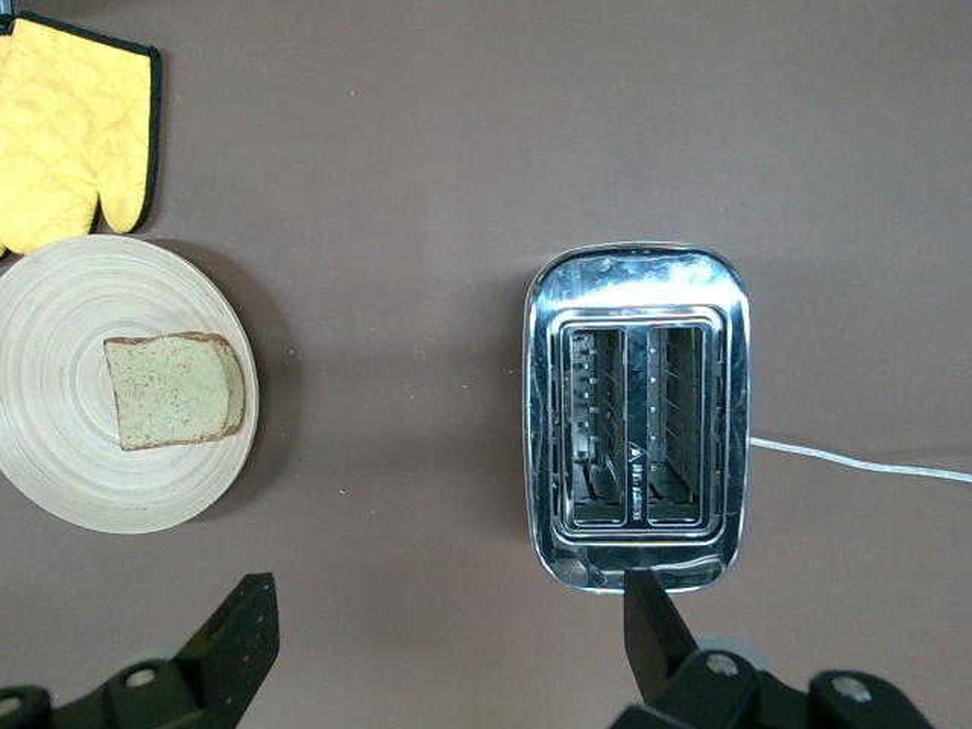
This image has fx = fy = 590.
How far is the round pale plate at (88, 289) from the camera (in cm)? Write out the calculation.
Actual size ≈ 30.4 cm
Edge pixels: (129, 239), (129, 532)
Size in the image = 532 − 239 = 293 px
Depth = focal length × actual size / size in the image = 590 × 30.4 / 293 = 61.2 cm
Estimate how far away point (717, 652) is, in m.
0.108
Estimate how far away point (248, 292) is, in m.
0.602
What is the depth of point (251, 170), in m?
0.585
